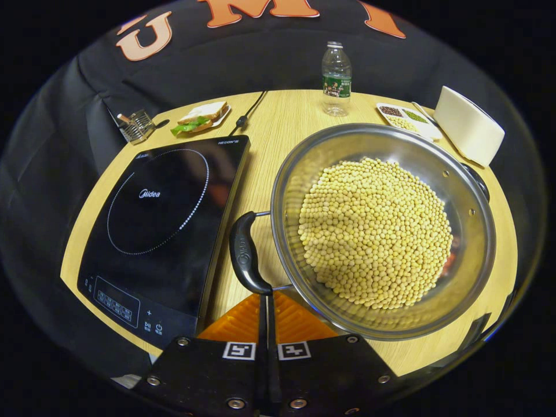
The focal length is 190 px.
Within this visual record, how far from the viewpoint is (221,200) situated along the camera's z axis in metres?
0.198

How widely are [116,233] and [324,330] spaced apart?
0.895 ft

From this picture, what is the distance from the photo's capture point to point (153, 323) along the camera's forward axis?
0.392ft

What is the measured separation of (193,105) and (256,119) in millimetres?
327

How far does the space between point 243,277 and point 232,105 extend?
0.529 m

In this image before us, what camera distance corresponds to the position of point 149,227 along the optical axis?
184 millimetres

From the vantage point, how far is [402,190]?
0.715 feet

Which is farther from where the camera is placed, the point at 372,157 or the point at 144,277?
the point at 372,157

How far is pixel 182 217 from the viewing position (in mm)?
188

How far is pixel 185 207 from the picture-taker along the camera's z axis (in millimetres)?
195

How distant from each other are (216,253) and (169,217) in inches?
3.05

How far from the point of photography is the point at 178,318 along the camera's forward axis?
0.126m

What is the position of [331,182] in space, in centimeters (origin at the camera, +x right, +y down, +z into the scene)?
(7.1, -3.8, 23.5)

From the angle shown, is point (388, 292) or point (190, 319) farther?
point (388, 292)

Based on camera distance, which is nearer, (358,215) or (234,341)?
(234,341)

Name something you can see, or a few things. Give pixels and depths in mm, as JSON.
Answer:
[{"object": "black induction cooktop", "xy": [162, 223], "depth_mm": 186}, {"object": "wooden table", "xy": [292, 124], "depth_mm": 358}, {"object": "steel pot", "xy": [382, 231], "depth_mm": 192}]

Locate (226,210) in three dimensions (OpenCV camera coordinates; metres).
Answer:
(-0.055, 0.002, 0.192)

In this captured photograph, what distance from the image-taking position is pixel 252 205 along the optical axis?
0.249 meters
